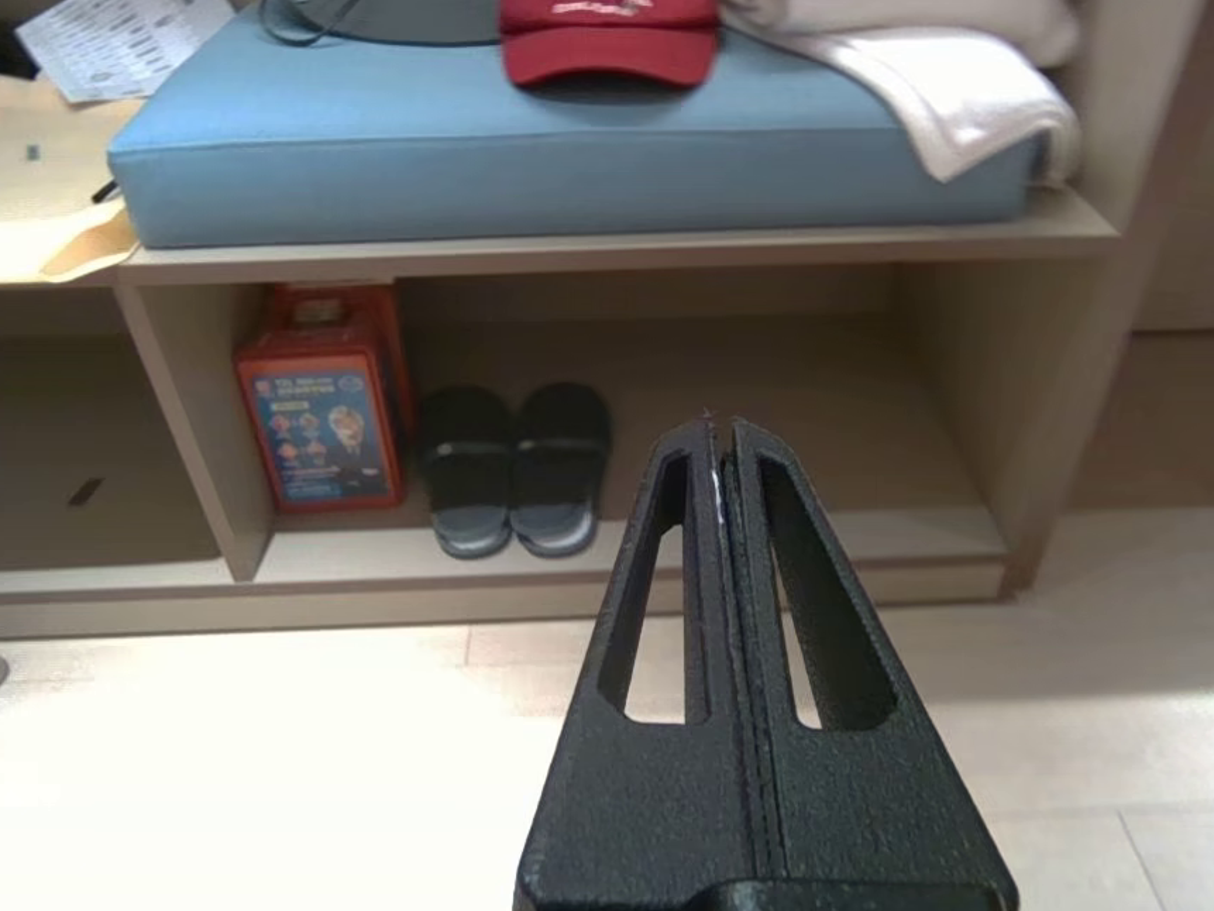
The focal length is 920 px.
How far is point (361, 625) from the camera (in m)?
0.971
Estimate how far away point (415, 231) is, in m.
0.719
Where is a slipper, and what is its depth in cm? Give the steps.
Position in the image: (563, 420)
Edges: (512, 465), (602, 475)
Size in the image = √((602 - 512)² + (475 - 465)²) = 91 px
Physical size ≈ 9.9 cm
Depth = focal length · physical size / size in the image = 920 · 9.9 / 91 = 100.1 cm
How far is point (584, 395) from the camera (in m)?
1.117
